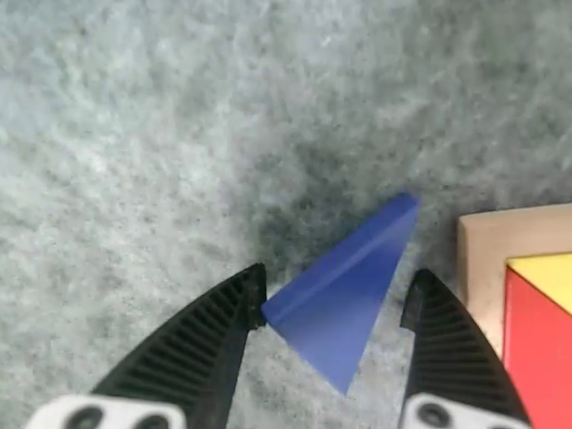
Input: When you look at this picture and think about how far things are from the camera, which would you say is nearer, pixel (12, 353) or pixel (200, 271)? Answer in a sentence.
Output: Looking at pixel (12, 353) and pixel (200, 271), what sits nearer the lens is pixel (200, 271).
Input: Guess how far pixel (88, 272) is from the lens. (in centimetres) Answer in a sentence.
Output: The estimated depth of pixel (88, 272) from the camera is 13.8cm.
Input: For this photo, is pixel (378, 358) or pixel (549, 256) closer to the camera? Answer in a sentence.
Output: Of pixel (378, 358) and pixel (549, 256), the camera is closer to pixel (549, 256).
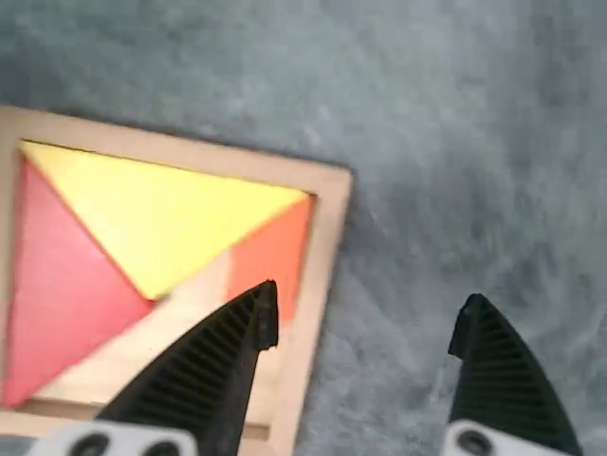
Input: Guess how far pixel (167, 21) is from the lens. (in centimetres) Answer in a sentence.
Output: The estimated depth of pixel (167, 21) from the camera is 15.3cm.
